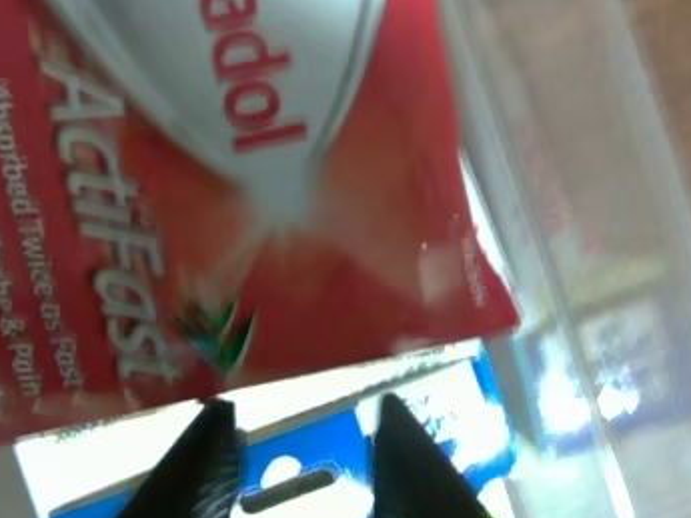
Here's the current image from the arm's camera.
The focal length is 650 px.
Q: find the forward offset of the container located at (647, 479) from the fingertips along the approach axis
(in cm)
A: around 5.3 cm
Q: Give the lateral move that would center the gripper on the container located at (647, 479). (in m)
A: right: 0.097 m
